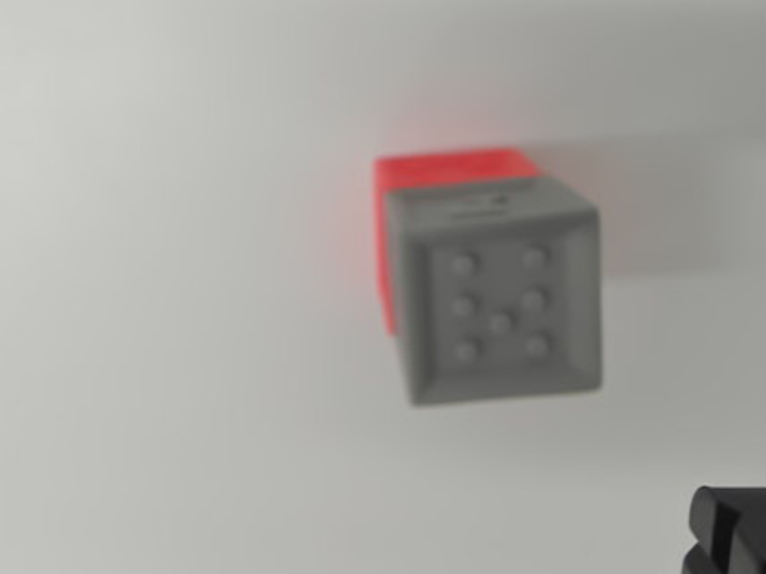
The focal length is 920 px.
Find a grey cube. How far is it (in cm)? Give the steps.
Pixel: (495, 259)
Edges: (392, 298), (599, 280)
Apparent span = sqrt((599 - 392)^2 + (298 - 280)^2) = 208 px
Real span: about 5.8 cm
Distance from the camera = focal length * real span / apparent span = 920 * 5.8 / 208 = 25.7 cm
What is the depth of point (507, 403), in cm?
37.7
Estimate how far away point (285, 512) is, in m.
0.39
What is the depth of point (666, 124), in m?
0.35
